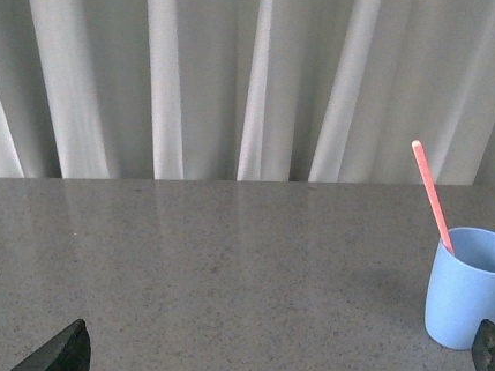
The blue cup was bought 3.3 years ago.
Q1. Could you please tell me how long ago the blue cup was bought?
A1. The blue cup was bought 3.3 years ago.

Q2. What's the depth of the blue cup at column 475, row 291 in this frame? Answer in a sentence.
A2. From the viewpoint of this photo, the blue cup at column 475, row 291 is 39.4 centimetres away.

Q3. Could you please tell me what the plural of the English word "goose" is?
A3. The plural of "goose" is "geese".

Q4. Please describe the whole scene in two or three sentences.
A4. A speckled grey-brown surface stretches back to a row of pale grey curtains. On the right, partly cut off by the edge of the photo, is a light blue cup with a pinkish-red stick leaning in it. Dark gripper fingertips are visible in the two lower corners.

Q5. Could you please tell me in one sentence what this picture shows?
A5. A light blue cup with a pinkish-red stick standing in it sits at the right side of a speckled grey-brown surface, with pale curtains behind.

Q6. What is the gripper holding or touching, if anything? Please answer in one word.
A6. Nothing

